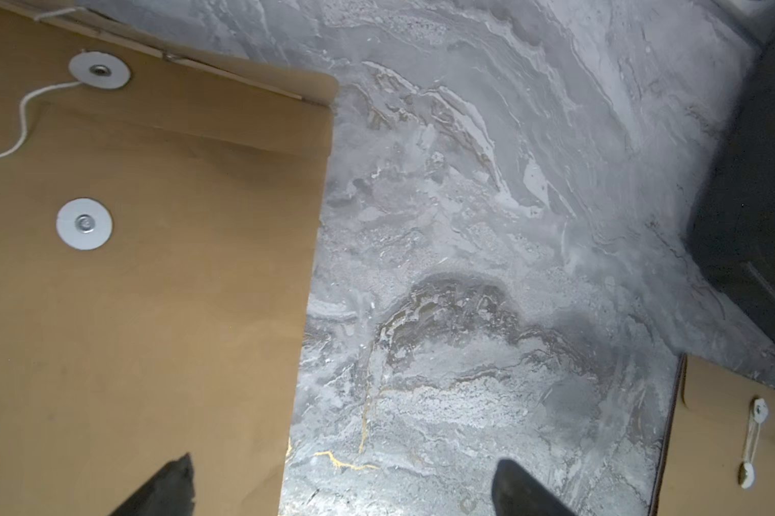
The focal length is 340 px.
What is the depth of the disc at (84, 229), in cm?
16.7
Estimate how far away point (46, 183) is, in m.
0.172
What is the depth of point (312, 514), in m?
0.217
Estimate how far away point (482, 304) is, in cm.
25.3
